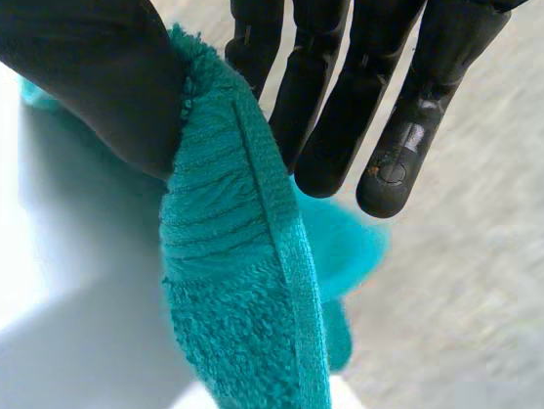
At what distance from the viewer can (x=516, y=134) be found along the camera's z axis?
1.673 ft

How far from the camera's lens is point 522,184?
51.5 centimetres

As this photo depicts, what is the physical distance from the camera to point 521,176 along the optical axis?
0.514 metres

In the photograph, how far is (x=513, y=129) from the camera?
510mm

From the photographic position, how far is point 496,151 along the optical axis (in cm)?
51.8

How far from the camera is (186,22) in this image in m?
0.610

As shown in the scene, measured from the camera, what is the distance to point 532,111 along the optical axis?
0.502m

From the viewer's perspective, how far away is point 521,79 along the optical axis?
1.643ft

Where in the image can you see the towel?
[238, 296]
